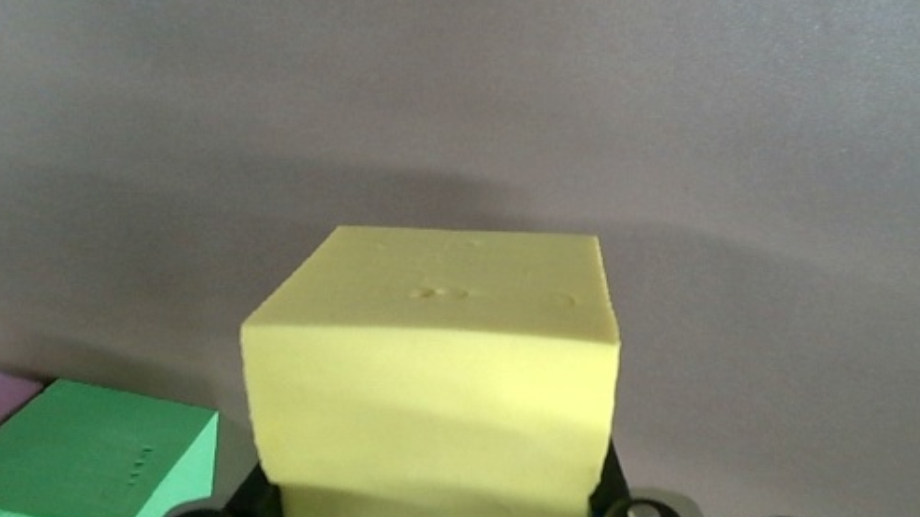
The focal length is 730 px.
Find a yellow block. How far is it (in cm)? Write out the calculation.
Position in the image: (432, 368)
Edge pixels: (254, 429), (609, 429)
Span in the image = 609 - 254 = 355 px
Physical span ≈ 6.0 cm
Distance from the camera = focal length × physical span / span in the image = 730 × 6.0 / 355 = 12.3 cm
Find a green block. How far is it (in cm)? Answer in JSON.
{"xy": [99, 461], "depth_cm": 21.7}
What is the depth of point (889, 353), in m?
0.232
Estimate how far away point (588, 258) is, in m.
0.157
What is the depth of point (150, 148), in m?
0.231
